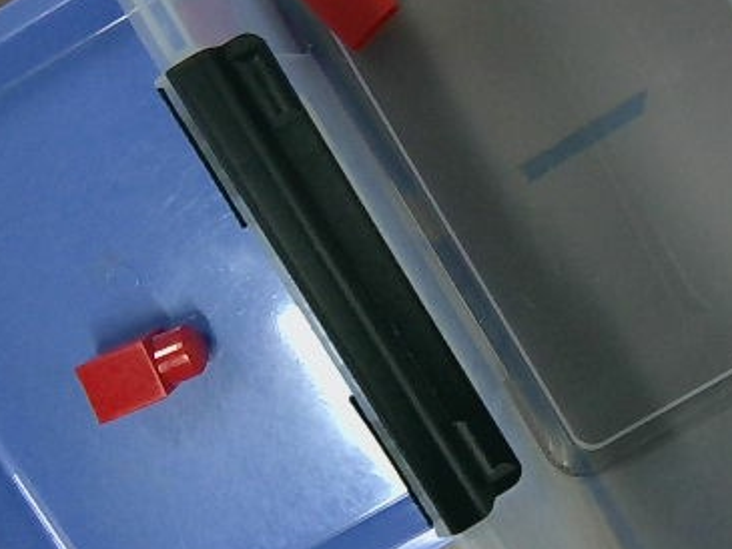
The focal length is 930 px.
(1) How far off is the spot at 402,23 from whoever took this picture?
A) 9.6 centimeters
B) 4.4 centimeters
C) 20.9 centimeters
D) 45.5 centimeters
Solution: D
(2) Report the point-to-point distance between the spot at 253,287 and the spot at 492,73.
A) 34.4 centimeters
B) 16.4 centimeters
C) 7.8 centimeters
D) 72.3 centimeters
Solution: B
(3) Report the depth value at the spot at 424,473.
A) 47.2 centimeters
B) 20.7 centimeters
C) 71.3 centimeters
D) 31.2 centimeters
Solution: D
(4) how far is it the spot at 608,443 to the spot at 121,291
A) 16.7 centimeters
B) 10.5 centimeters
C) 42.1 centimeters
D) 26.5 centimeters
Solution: D
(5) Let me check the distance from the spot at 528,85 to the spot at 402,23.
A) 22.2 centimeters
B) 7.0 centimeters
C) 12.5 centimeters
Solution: B
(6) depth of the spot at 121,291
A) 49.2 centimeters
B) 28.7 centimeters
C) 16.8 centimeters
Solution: A
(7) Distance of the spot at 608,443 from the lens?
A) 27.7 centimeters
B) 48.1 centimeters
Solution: B
